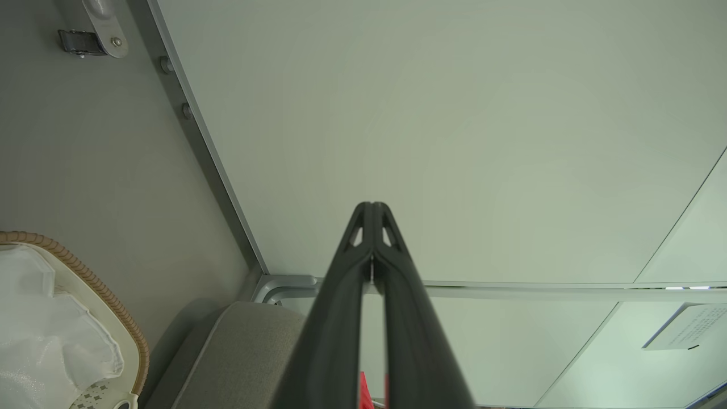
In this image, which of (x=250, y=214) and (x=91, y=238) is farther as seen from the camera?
(x=250, y=214)

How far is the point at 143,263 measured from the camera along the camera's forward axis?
53.7 centimetres

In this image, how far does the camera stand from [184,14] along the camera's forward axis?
0.483m

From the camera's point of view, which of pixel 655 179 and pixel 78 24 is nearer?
pixel 78 24

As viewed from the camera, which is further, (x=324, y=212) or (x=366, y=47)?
(x=324, y=212)

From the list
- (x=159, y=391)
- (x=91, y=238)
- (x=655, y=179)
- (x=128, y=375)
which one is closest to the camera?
(x=128, y=375)

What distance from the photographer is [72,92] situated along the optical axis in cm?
41.1

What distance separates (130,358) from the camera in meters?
0.372

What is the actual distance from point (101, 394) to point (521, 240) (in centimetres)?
87.0

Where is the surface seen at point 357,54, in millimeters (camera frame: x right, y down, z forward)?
(-15, -256, 502)

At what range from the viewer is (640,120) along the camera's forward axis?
0.508 meters

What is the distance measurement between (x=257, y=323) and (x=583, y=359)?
3.966ft

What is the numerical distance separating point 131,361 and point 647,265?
3.811 ft

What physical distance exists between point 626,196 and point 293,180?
77.0 centimetres

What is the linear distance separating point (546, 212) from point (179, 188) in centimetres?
86.7

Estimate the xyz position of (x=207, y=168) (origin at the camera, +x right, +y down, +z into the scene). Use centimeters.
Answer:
(-41.9, -6.9, 72.6)

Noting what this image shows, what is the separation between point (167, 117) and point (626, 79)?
0.908 metres

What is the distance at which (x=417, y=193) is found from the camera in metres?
0.672

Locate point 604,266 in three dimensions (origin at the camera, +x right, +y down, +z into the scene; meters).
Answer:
(0.667, 0.199, 0.755)

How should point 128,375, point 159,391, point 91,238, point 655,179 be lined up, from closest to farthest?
point 128,375 → point 91,238 → point 159,391 → point 655,179

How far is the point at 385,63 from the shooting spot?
507 mm

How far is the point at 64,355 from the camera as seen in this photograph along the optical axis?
329 millimetres

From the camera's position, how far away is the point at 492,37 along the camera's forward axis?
46.0 cm
